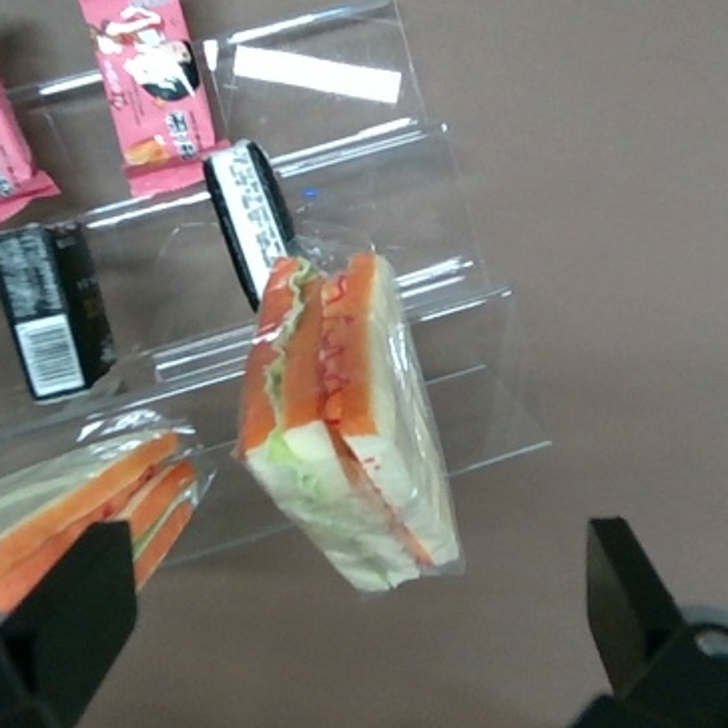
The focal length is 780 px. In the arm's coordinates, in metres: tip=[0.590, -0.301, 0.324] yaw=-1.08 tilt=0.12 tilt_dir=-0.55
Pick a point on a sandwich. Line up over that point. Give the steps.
Sandwich: pixel (345, 410)
Going straight down, the gripper lands at: (359, 427)
Error right in the image ~ -0.004 m
Error up in the image ~ 0.003 m
Image right, in the arm's axes = (cos(yaw), sin(yaw)) = (cos(-1.08), sin(-1.08)) = (0.471, -0.882)
Image up, in the arm's axes = (-sin(yaw), cos(yaw)) = (0.882, 0.471)
Move = error right * image right + error up * image up = -0.004 * (0.471, -0.882) + 0.003 * (0.882, 0.471) = (0.001, 0.005) m
New position = tip + move = (0.590, -0.301) + (0.001, 0.005) = (0.591, -0.296) m
Length of the move = sqrt(0.001**2 + 0.005**2) = 0.005 m
Lined up already (within 0.02 m)? 0.005 < 0.02, so yes
